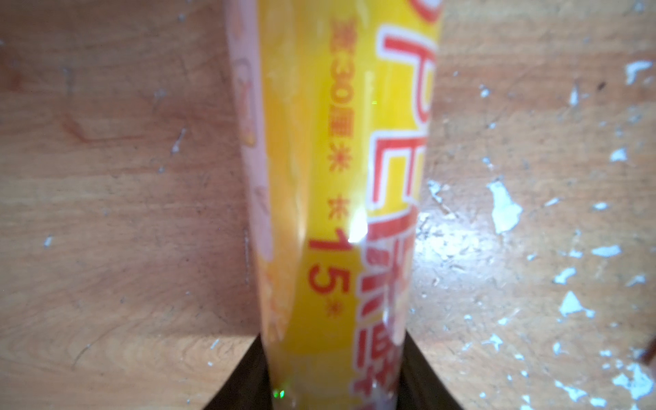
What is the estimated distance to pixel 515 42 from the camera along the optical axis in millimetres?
64

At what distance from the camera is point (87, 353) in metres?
0.104

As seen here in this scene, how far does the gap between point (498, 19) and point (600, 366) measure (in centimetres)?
14.3

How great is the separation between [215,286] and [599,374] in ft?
0.565

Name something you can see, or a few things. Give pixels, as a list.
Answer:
- roll [337, 178]

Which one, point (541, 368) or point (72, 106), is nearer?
point (72, 106)

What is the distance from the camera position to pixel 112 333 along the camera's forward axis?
99 millimetres

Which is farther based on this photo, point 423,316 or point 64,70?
point 423,316

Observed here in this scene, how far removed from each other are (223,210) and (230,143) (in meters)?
0.023

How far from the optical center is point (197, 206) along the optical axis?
0.081 meters

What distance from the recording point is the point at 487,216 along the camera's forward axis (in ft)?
0.264

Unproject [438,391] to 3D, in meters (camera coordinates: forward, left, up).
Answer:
(0.061, -0.029, -0.047)

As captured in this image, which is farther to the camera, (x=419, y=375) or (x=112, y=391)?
(x=112, y=391)

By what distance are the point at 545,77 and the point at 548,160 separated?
2.4cm

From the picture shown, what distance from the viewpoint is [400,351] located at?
0.068 metres

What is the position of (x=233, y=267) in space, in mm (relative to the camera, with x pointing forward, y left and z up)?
(88, 36, -24)

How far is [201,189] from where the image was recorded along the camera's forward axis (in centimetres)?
7.9

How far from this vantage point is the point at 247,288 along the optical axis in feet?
0.298
